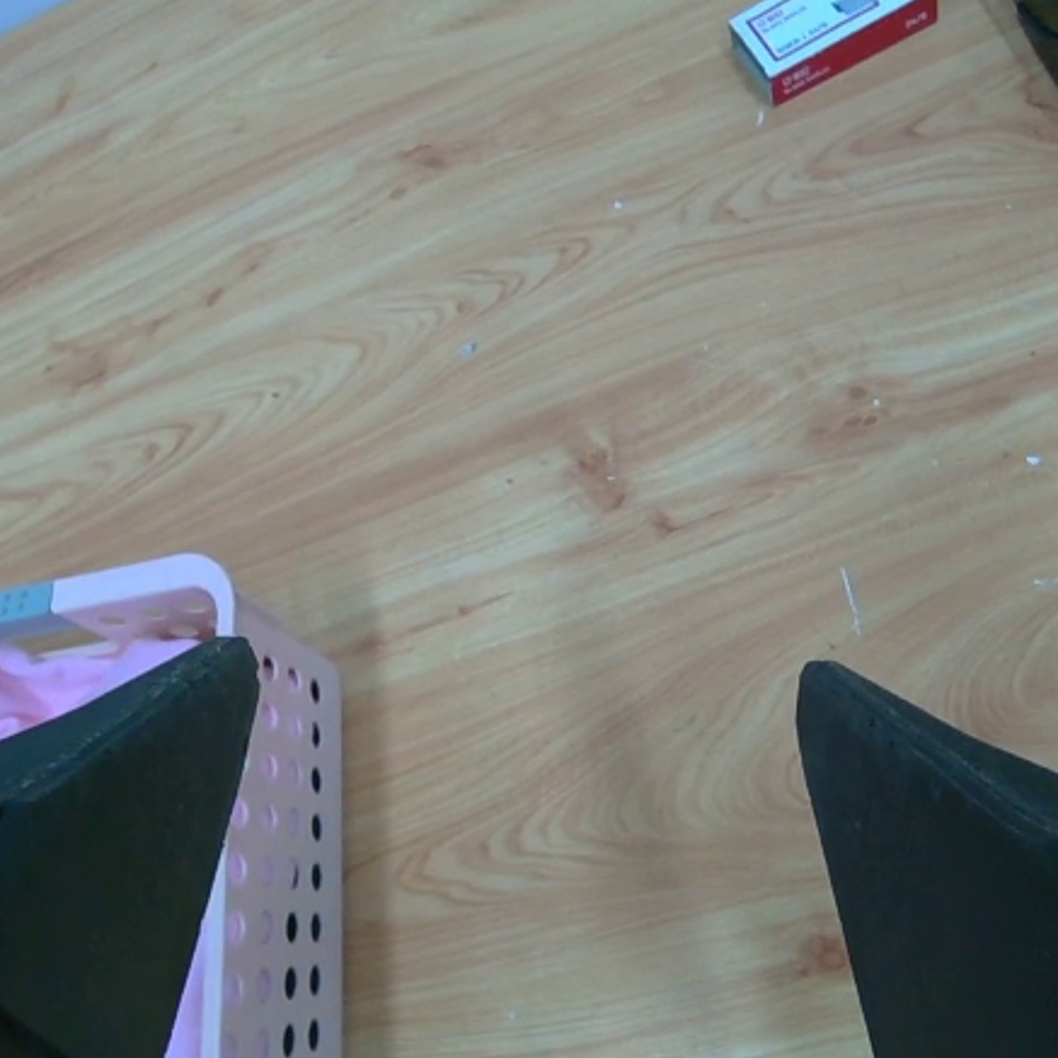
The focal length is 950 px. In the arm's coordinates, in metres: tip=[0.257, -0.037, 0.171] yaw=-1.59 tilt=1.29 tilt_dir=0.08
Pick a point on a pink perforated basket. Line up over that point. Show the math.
Pink perforated basket: pixel (272, 945)
Where the gripper would land: (693, 809)
Error right in the picture ~ -0.108 m
Error up in the picture ~ -0.042 m
Picture right, in the arm's axes = (cos(yaw), sin(yaw)) = (cos(-1.59), sin(-1.59)) = (-0.019, -1.000)
Picture up, in the arm's axes = (-sin(yaw), cos(yaw)) = (1.000, -0.019)
Move = error right * picture right + error up * picture up = -0.108 * (-0.019, -1.000) + (-0.042) * (1.000, -0.019) = (-0.040, 0.109) m
New position = tip + move = (0.257, -0.037) + (-0.040, 0.109) = (0.217, 0.072) m
Length of the move = sqrt((-0.040)**2 + 0.109**2) = 0.116 m
Lined up before the move (within 0.02 m)? 0.116 >= 0.02, so no
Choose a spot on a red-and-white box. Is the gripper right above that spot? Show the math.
Red-and-white box: pixel (841, 13)
Where the gripper would land: (693, 809)
Error right in the picture ~ 0.075 m
Error up in the picture ~ 0.289 m
Picture right, in the arm's axes = (cos(yaw), sin(yaw)) = (cos(-1.59), sin(-1.59)) = (-0.019, -1.000)
Picture up, in the arm's axes = (-sin(yaw), cos(yaw)) = (1.000, -0.019)
Move = error right * picture right + error up * picture up = 0.075 * (-0.019, -1.000) + 0.289 * (1.000, -0.019) = (0.288, -0.080) m
New position = tip + move = (0.257, -0.037) + (0.288, -0.080) = (0.545, -0.117) m
Length of the move = sqrt(0.288**2 + (-0.080)**2) = 0.299 m
Lined up (within 0.02 m)? 0.299 >= 0.02, so no
